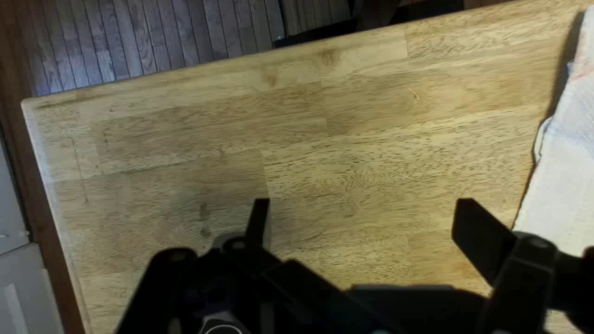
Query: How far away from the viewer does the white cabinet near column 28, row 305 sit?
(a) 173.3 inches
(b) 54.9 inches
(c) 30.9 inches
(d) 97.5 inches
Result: b
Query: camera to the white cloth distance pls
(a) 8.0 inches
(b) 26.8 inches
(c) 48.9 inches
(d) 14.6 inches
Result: d
